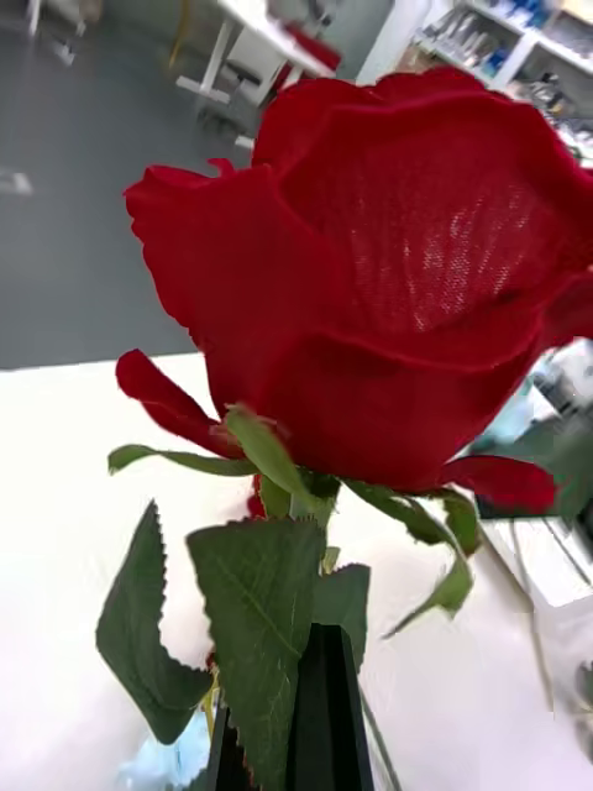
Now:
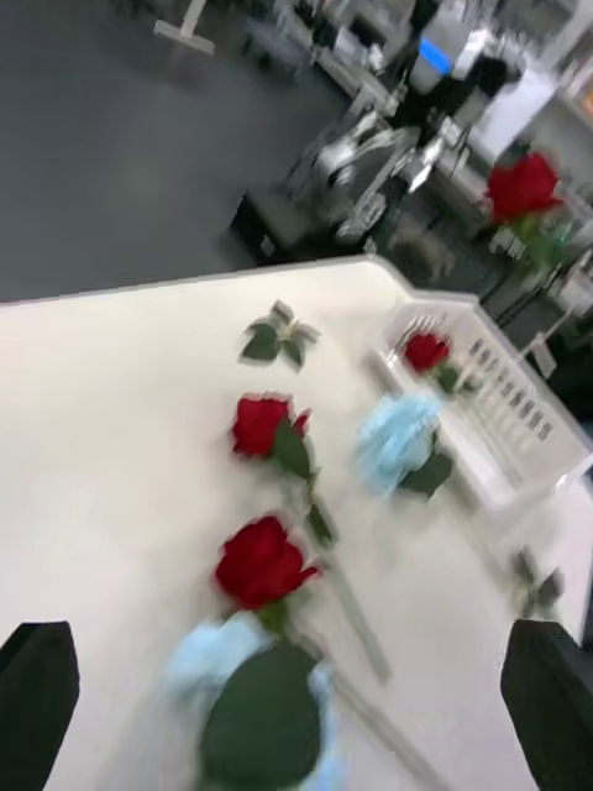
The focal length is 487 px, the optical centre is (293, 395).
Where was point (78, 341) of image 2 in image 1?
[103, 405]
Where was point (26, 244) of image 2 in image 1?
[102, 323]
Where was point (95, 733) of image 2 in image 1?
out of view
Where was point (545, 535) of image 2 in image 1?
out of view
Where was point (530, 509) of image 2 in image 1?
out of view
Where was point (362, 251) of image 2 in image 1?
hidden
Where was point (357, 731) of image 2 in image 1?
out of view
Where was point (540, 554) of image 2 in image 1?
out of view
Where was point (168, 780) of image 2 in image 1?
out of view
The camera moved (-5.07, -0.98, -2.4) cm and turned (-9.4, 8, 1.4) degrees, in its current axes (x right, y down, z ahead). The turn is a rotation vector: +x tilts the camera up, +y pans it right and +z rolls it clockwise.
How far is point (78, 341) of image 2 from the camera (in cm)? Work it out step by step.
In image 1: (103, 405)
Lens distortion: small
Corrected for the turn = (103, 405) rotated by (9.4, -8, -1.4) degrees = (16, 328)
Parallax in x = 16 − 78 = -62 px
Pixels from centre = 16 − 293 = -277 px
Depth = (focal length × move right − pixels from centre × move ahead) ÷ parallax = (487 × (-5.07) − (-277) × (-2.4)) ÷ (-62) = (-2469.09 − 664.8) ÷ (-62) = -3133.89 ÷ (-62) = 50.5 cm
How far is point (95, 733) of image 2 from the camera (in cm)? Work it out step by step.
In image 1: out of view, so can't triangulate
Depth ≈ 32.1 cm
